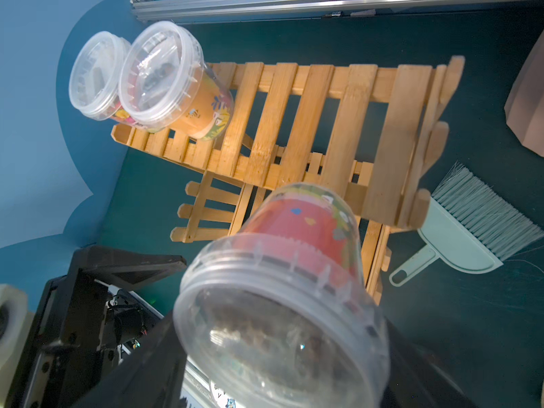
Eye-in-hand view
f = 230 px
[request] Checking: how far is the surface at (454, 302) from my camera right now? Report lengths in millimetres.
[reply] 355 millimetres
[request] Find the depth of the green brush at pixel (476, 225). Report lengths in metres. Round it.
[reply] 0.35 metres
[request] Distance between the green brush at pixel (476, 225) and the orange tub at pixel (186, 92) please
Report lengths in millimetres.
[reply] 425 millimetres
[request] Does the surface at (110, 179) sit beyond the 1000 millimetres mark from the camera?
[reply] No
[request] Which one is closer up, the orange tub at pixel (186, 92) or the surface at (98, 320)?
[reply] The orange tub at pixel (186, 92)
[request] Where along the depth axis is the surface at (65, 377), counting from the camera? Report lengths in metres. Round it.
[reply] 0.17 metres
